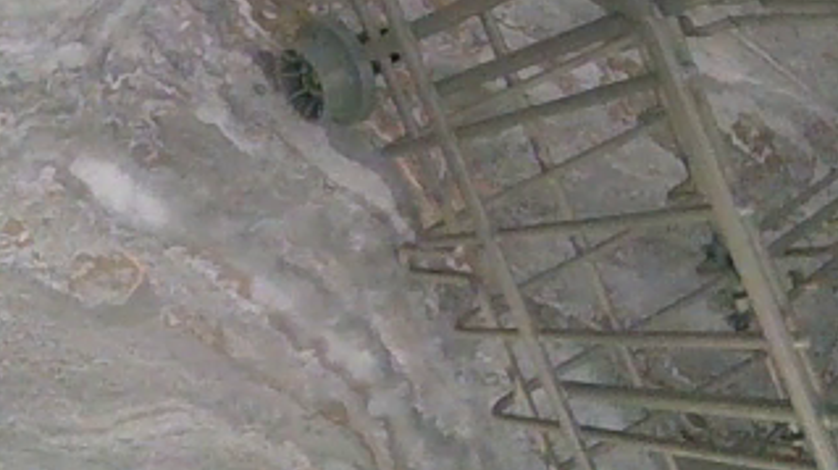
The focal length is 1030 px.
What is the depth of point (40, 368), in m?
0.30
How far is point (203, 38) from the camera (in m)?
0.33
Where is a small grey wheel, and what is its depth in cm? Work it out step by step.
Position in the image: (324, 69)
Opposite edges: (327, 22), (327, 119)
Size in the image = 119 - 22 = 97 px
Real size ≈ 3.0 cm
Depth = focal length * real size / size in the image = 1030 * 3.0 / 97 = 31.9 cm
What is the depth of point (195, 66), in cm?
33.0
